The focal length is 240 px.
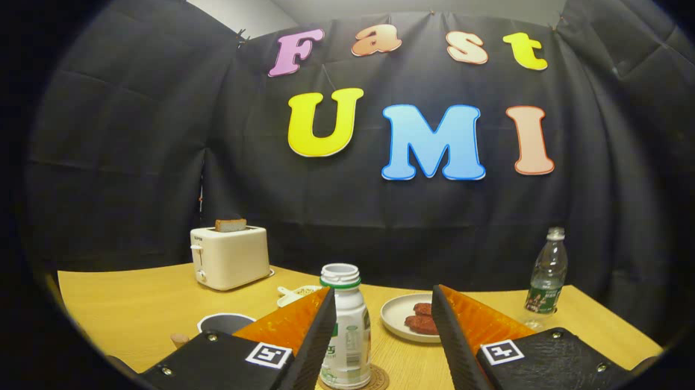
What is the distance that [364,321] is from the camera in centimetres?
20.1

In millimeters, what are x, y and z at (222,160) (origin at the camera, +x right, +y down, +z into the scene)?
(-643, -193, 1118)

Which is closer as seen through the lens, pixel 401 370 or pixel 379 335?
pixel 401 370

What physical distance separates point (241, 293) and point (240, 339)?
0.610 m

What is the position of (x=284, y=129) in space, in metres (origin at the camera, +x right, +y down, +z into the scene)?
(-0.284, -0.326, 1.022)

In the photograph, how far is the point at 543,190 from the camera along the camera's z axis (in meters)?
0.662

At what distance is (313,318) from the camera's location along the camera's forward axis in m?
0.106

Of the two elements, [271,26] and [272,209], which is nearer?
[272,209]

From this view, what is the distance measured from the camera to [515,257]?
67.8 cm

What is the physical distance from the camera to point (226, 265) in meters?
0.585

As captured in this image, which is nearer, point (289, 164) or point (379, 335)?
point (379, 335)

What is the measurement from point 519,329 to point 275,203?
3.264ft

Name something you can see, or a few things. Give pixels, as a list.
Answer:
- yellow wooden desk (125, 309)
- round cork coaster (378, 385)

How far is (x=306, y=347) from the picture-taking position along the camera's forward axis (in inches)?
3.18

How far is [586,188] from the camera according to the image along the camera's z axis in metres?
0.557

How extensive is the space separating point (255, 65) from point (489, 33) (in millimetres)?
1262

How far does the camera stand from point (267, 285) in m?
0.642

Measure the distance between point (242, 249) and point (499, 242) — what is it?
0.823 metres
